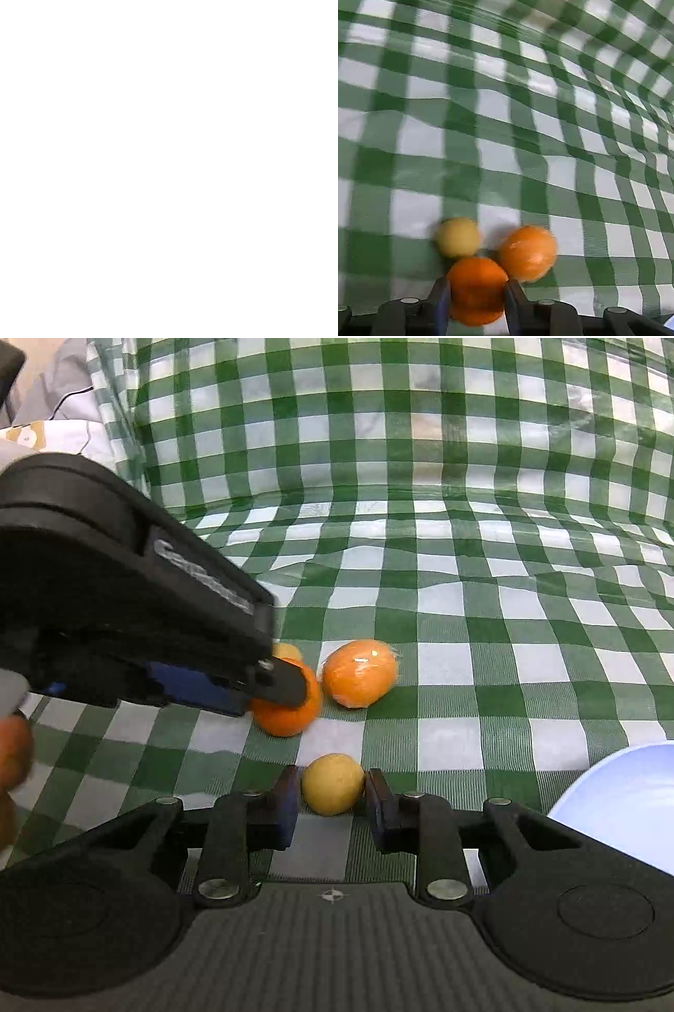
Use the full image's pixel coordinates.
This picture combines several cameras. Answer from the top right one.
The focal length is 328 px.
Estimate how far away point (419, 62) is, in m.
0.267
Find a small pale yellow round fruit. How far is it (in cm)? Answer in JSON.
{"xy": [458, 237], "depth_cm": 19.3}
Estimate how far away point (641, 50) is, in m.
0.392
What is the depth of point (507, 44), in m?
0.339
